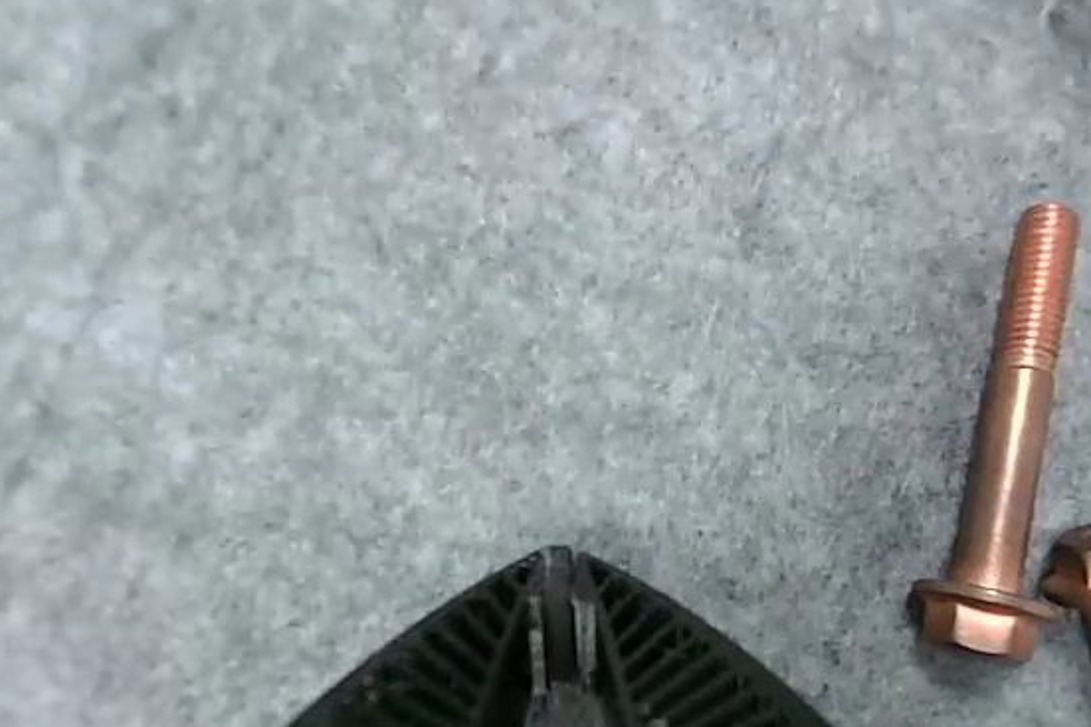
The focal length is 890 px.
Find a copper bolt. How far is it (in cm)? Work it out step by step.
Pixel: (975, 611)
Endpoints: (979, 650), (1004, 284)
Span in pixels = sqrt((1004 - 979)^2 + (650 - 284)^2) = 367 px
Physical span ≈ 5.6 cm
Depth = focal length * physical span / span in pixels = 890 * 5.6 / 367 = 13.6 cm
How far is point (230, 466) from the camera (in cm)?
12.1
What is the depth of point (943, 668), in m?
0.138
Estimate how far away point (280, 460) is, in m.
0.123
